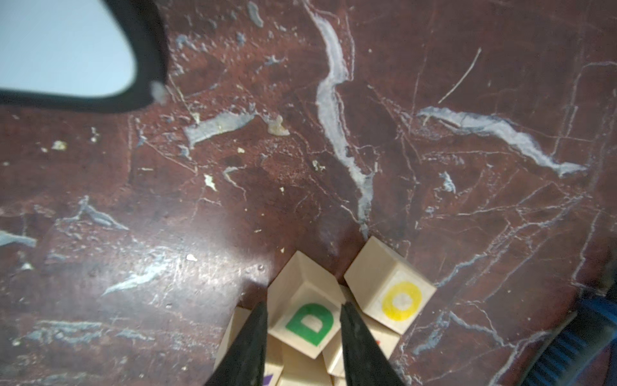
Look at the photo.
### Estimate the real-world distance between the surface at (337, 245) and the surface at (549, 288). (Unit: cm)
17.4 centimetres.

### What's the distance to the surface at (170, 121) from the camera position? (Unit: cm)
10.3 centimetres.

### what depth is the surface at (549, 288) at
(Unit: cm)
16.4 centimetres.

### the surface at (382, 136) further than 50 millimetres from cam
Yes.

